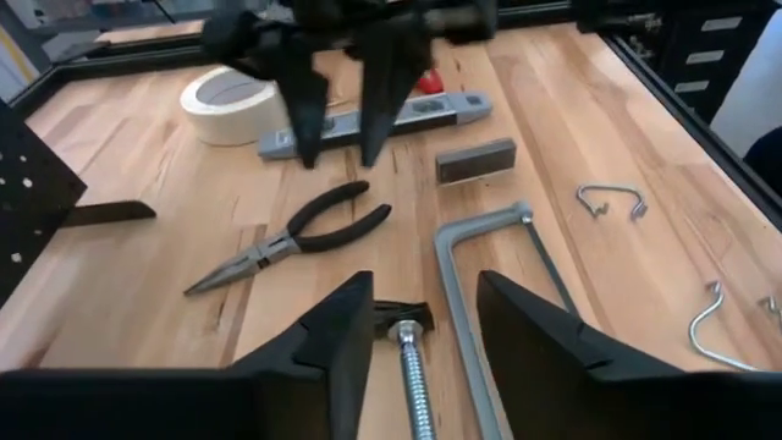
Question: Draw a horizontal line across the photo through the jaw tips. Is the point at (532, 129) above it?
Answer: Yes.

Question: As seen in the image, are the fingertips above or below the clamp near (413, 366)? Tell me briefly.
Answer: The fingertips appear above the clamp near (413, 366) in the image.

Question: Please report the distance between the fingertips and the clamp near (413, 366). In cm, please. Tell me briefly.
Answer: From the end effector fingertips to the clamp near (413, 366) it is 11.6 cm.

